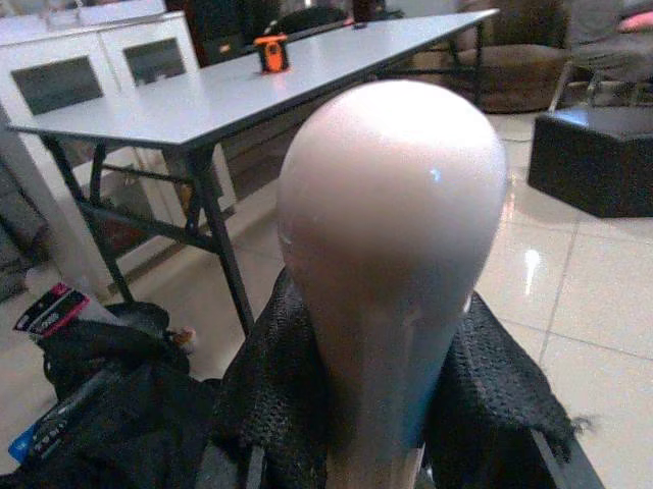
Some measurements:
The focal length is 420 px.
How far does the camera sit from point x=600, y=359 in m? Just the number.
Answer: 0.904
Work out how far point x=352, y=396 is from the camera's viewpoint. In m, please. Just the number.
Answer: 0.063
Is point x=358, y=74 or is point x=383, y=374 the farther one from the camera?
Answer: point x=358, y=74
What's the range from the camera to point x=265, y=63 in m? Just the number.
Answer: 1.053
